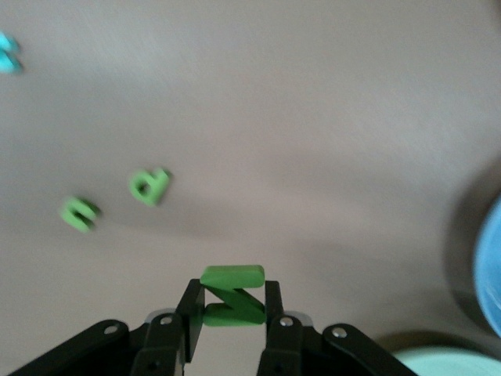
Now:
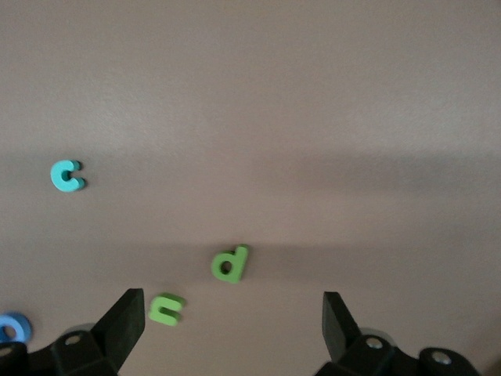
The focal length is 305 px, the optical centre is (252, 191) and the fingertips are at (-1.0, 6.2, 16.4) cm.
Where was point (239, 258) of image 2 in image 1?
[159, 184]
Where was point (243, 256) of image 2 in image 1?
[163, 184]
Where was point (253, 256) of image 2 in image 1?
[171, 186]
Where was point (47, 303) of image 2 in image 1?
out of view
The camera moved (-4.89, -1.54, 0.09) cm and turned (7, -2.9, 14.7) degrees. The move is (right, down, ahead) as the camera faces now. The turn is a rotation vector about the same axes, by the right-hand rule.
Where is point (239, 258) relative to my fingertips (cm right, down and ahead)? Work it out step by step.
Match in image 1: (159, 184)
Lens distortion: small
With the camera's turn undone = (159, 184) rotated by (-7, 2.9, -14.7) degrees = (181, 243)
Shift in x = 181 - 239 = -58 px
Pixels from centre = 181 - 252 = -71 px
Depth = (focal length × move right - pixels from centre × move ahead) / shift = (305 × (-4.89) - (-71) × 0.09) / (-58) = (-1491.45 - (-6.39)) / (-58) = -1485.06 / (-58) = 25.6 cm
Right of the camera = (x - centre x) × depth / focal length = (239 - 252) × 25.6 / 305 = -1.1 cm
Down from the camera = (y - centre y) × depth / focal length = (258 - 191) × 25.6 / 305 = 5.6 cm
From the fingertips = (right, down, depth) - fingertips = (-1.1, 5.6, 25.6) - (-1.0, 6.2, 16.4) = (-0.1, -0.6, 9.2) cm
Would closing now pinch that exact spot? no
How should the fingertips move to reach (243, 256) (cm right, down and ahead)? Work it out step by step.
Match in image 1: (163, 184)
Lens distortion: small
With the camera's turn undone = (163, 184) rotated by (-7, 2.9, -14.7) degrees = (185, 242)
Shift in x = 185 - 243 = -58 px
Pixels from centre = 185 - 252 = -67 px
Depth = (focal length × move right - pixels from centre × move ahead) / shift = (305 × (-4.89) - (-67) × 0.09) / (-58) = (-1491.45 - (-6.03)) / (-58) = -1485.42 / (-58) = 25.6 cm
Right of the camera = (x - centre x) × depth / focal length = (243 - 252) × 25.6 / 305 = -0.8 cm
Down from the camera = (y - centre y) × depth / focal length = (256 - 191) × 25.6 / 305 = 5.5 cm
From the fingertips = (right, down, depth) - fingertips = (-0.8, 5.5, 25.6) - (-1.0, 6.2, 16.4) = (0.2, -0.7, 9.2) cm
Would closing now pinch that exact spot? no
